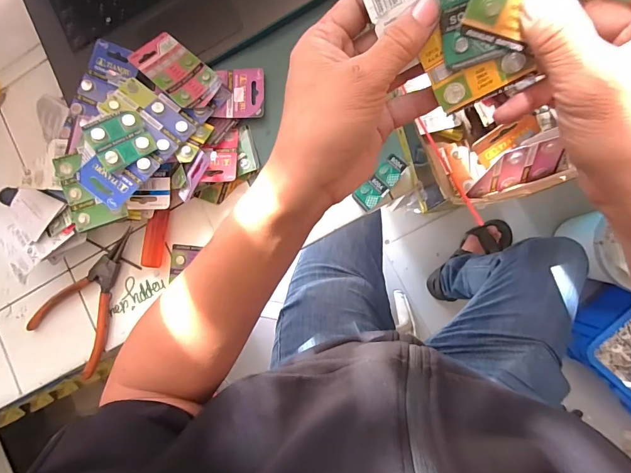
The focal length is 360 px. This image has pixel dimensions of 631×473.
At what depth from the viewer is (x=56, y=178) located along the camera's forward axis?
0.333 metres

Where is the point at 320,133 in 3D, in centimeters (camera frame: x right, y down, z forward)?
(0.2, -5.4, 19.1)

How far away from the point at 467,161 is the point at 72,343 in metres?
0.459

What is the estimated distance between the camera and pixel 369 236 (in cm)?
58.7

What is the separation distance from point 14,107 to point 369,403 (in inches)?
19.78

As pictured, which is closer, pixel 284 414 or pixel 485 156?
pixel 284 414

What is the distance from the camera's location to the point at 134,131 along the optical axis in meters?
0.330

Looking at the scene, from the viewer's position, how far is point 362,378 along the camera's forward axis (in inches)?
10.85

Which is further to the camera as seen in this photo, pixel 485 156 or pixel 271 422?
pixel 485 156

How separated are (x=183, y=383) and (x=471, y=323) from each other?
17.89 inches

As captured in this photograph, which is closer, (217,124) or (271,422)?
(271,422)

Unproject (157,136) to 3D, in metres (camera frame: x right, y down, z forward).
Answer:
(-0.151, -0.094, 0.335)

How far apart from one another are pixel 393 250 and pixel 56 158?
0.879 m

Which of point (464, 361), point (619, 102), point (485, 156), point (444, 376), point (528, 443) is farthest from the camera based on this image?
point (464, 361)

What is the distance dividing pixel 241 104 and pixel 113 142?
5.06 inches

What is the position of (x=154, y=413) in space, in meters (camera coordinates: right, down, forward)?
(-0.105, 0.116, 0.229)

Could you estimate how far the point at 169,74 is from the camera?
13.78 inches

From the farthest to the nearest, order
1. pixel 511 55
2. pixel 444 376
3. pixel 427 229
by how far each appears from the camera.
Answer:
pixel 427 229 > pixel 444 376 > pixel 511 55

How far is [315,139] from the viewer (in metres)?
0.191

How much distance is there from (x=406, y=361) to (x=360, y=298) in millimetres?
225

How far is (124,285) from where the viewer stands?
1.261 ft

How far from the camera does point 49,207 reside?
1.149 ft

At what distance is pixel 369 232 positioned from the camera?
589mm
